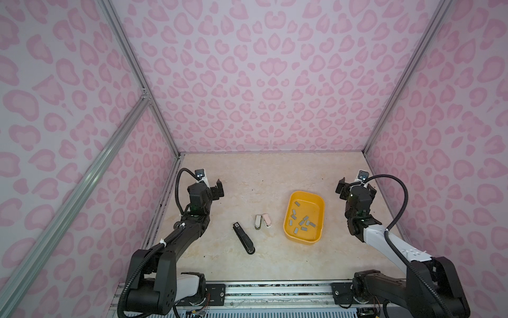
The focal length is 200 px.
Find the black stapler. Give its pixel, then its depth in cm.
(246, 241), 84.8 cm
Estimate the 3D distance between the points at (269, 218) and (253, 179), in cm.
26.3
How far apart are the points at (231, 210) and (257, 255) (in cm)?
25.5
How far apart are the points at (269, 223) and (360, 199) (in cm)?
41.7
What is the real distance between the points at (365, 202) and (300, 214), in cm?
37.7
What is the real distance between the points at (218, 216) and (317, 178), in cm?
57.3
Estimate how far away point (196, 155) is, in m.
1.233
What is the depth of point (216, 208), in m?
0.983
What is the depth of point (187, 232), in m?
0.561
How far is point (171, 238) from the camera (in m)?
0.516
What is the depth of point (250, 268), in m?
0.818
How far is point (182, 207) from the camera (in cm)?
67.9
